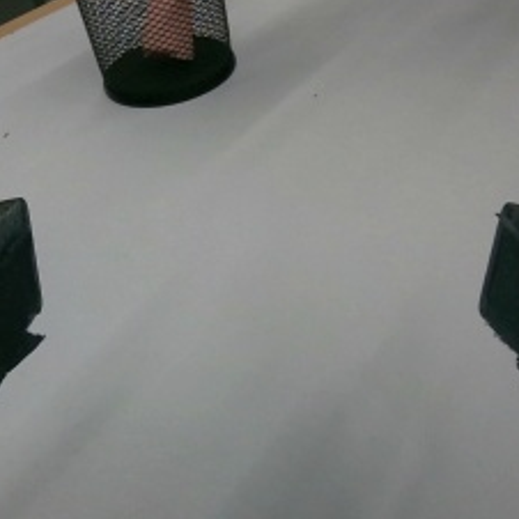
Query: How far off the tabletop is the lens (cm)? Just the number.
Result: 13.7
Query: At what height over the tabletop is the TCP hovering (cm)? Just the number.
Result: 6.5
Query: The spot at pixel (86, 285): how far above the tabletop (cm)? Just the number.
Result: 0.0
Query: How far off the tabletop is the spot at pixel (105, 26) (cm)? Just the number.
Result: 4.2
